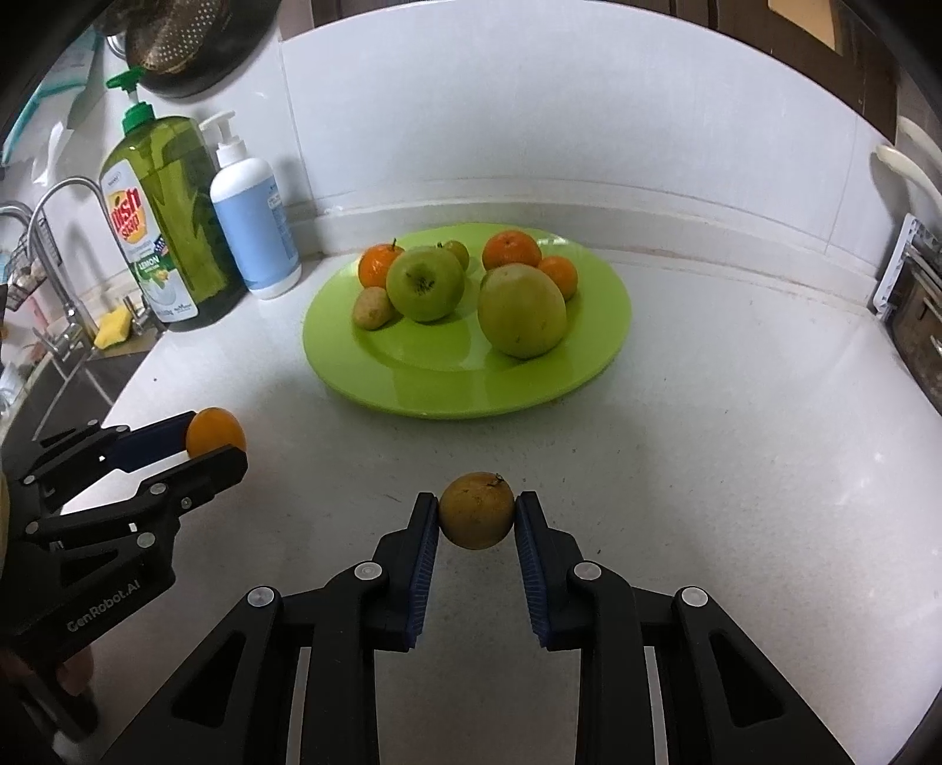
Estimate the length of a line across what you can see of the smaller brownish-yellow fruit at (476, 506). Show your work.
Real size ≈ 2.6 cm
Edges: (476, 472), (476, 549)
Apparent size = 549 - 472 = 77 px
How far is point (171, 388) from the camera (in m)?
0.228
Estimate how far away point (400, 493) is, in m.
0.163
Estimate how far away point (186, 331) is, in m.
0.284
